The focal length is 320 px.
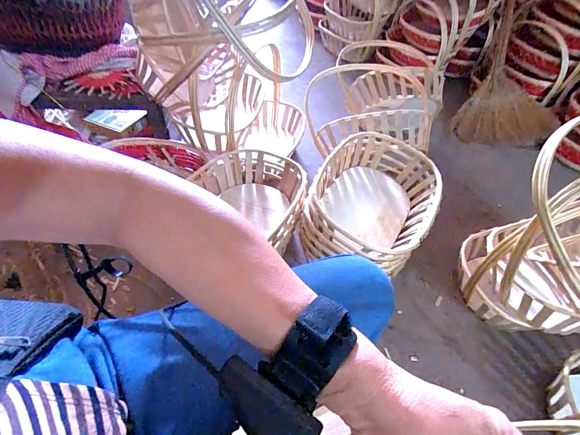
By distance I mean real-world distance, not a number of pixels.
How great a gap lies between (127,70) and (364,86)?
860 mm

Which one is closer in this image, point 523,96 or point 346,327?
point 346,327

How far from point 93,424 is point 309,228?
56.4 cm

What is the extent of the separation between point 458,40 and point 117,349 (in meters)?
1.875

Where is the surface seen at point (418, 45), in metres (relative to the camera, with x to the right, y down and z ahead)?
(0.651, -0.874, 1.603)

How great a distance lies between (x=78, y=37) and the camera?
0.903m

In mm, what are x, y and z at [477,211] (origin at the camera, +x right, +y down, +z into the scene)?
(682, -20, 1147)

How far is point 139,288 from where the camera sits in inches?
33.58

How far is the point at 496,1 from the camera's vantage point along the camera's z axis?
1526mm

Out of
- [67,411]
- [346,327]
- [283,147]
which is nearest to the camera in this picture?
[346,327]

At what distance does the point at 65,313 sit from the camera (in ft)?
1.219

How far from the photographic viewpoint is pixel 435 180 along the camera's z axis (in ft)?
2.832

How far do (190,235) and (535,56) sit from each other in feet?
6.028

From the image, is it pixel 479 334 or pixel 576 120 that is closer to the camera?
pixel 576 120

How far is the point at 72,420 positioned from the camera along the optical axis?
267mm

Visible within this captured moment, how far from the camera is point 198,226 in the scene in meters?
0.217

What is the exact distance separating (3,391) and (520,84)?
1923 millimetres

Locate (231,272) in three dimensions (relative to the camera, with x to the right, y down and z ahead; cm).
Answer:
(-3.9, 3.7, 21.0)

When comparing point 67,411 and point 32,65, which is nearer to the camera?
point 67,411

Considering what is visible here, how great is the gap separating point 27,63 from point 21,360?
3.177 ft

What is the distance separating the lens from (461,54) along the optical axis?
163.9 centimetres

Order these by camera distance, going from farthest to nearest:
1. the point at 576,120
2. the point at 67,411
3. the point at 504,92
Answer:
the point at 504,92 → the point at 576,120 → the point at 67,411

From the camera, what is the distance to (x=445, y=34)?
1546 mm
